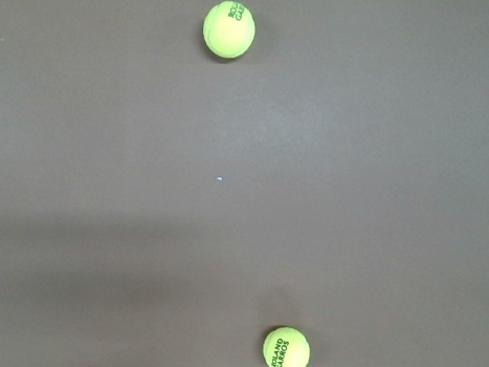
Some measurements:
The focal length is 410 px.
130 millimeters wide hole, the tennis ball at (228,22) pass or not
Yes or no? yes
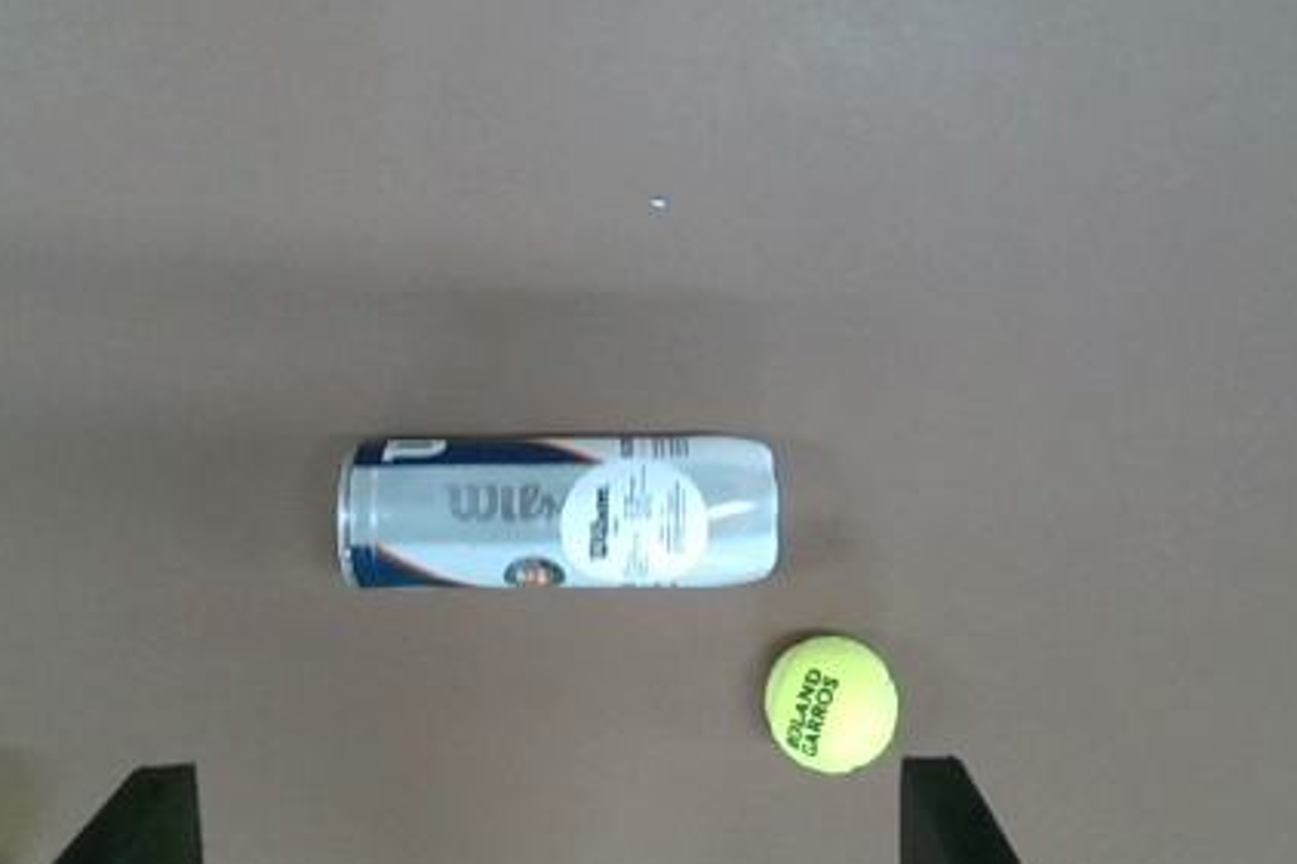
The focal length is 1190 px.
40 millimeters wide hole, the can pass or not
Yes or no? no
